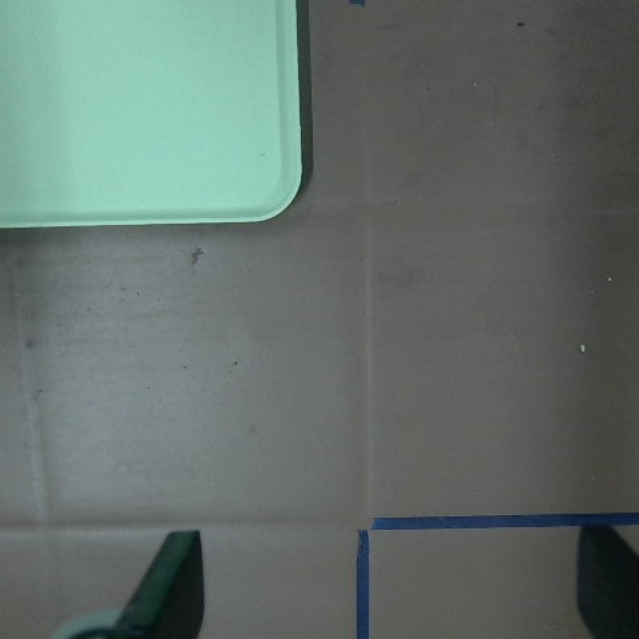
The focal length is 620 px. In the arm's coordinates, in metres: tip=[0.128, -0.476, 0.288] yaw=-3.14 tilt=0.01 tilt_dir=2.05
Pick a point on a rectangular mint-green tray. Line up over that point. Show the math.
Rectangular mint-green tray: at (64, 112)
Going straight down, the gripper lands at: (358, 355)
Gap right in the image ≈ -0.195 m
Gap up in the image ≈ 0.171 m
Image right, in the arm's axes = (cos(yaw), sin(yaw)) = (cos(-3.14), sin(-3.14)) = (-1.000, -0.002)
Image up, in the arm's axes = (-sin(yaw), cos(yaw)) = (0.002, -1.000)
Move = gap right × image right + gap up × image up = -0.195 × (-1.000, -0.002) + 0.171 × (0.002, -1.000) = (0.195, -0.171) m
New position = tip + move = (0.128, -0.476) + (0.195, -0.171) = (0.323, -0.647) m
Distance to move = √(0.195² + (-0.171)²) = 0.259 m
Lined up to begin with (within 0.02 m)? 0.259 ≥ 0.02, so no
